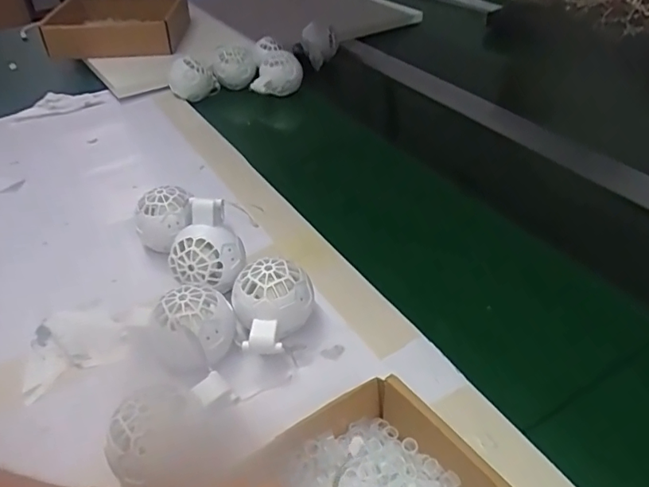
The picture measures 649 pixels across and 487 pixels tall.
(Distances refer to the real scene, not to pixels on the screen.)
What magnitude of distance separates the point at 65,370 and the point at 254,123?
0.540 meters

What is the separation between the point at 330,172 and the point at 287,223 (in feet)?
1.928

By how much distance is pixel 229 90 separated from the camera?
77.6 centimetres

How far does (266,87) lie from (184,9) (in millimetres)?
272

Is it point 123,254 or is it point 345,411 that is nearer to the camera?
point 345,411

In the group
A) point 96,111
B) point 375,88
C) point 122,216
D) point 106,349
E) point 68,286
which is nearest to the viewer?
point 106,349

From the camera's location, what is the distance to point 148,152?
0.685m

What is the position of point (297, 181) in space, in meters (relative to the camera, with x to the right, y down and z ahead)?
(-0.055, -0.125, 1.044)

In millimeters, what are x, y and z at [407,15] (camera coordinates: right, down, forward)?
(149, -409, 937)

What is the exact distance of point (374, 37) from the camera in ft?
3.019

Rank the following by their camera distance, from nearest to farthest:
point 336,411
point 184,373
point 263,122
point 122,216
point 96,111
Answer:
point 336,411 → point 184,373 → point 122,216 → point 96,111 → point 263,122

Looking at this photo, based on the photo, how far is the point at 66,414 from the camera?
0.376m

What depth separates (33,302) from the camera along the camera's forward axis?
686 millimetres

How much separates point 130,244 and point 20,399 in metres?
0.252

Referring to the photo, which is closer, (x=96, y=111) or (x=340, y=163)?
(x=96, y=111)

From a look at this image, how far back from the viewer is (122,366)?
39.5cm

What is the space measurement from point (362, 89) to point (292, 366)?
0.677 meters

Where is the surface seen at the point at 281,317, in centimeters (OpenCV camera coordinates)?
(-3.2, 5.6, 38.9)

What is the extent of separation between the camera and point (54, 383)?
396 mm

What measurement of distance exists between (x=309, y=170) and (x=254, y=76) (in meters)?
0.321

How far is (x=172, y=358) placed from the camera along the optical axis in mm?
370

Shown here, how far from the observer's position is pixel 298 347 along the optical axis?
409 millimetres

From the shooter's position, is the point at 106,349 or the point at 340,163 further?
the point at 340,163
